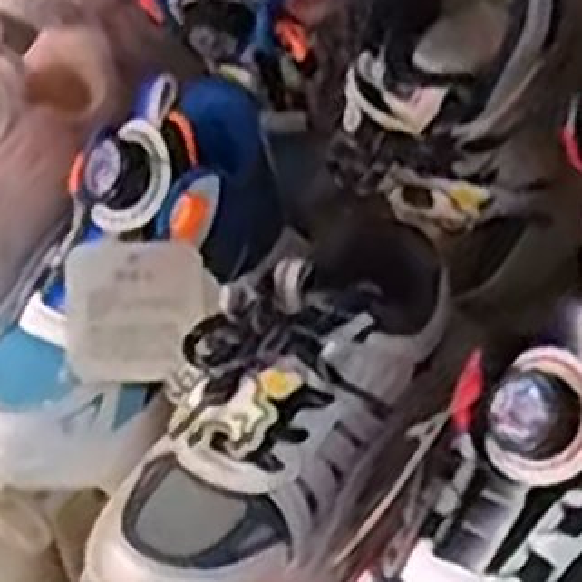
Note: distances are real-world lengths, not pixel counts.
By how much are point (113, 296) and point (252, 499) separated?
0.10m

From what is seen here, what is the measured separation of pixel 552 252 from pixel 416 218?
0.230 feet

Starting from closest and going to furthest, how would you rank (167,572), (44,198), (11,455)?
(167,572) < (11,455) < (44,198)

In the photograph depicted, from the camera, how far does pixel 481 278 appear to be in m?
0.56

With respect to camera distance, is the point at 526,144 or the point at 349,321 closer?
the point at 349,321

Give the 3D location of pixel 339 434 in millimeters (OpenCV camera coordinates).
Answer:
(17, 48, 471)

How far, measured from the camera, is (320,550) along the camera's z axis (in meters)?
0.48

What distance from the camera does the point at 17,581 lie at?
0.73 m

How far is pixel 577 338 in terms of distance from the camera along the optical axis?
438 millimetres

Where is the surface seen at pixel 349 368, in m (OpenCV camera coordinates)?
(0.019, 0.026, 0.459)

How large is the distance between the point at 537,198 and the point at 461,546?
157 millimetres

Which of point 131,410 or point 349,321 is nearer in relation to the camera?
point 349,321

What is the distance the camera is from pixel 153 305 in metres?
0.52

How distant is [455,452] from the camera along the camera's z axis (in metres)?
0.46

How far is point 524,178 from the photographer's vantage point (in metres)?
0.53

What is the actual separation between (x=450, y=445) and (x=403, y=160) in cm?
10.6

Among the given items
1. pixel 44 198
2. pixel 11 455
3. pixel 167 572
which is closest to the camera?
pixel 167 572

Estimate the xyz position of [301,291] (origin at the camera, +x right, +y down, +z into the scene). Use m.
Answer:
(0.004, 0.000, 0.481)

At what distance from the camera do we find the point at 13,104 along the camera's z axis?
568mm

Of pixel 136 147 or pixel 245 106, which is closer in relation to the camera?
pixel 136 147

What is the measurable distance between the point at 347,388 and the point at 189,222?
0.340ft

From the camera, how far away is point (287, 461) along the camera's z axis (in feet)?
1.52
